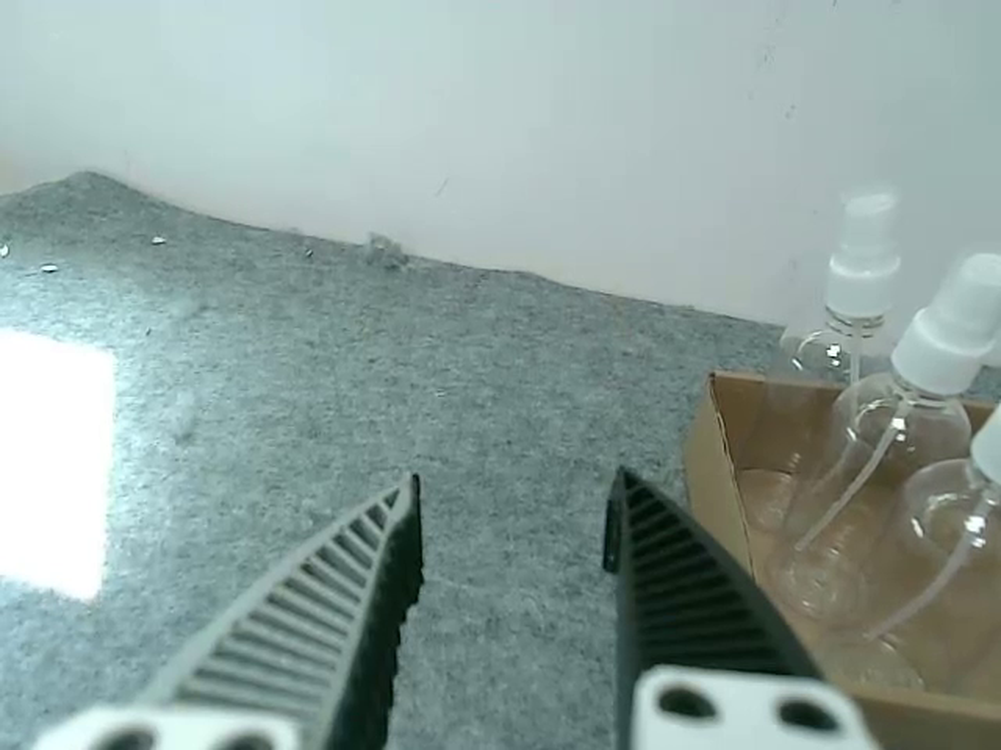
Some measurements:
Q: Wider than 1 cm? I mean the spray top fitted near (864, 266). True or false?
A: True
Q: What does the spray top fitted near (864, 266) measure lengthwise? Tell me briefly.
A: Probably 4.4 cm.
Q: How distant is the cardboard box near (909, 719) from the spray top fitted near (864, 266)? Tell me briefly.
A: Roughly 13.9 cm in a straight line.
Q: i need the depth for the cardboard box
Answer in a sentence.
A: Its depth is about 19.2 cm.
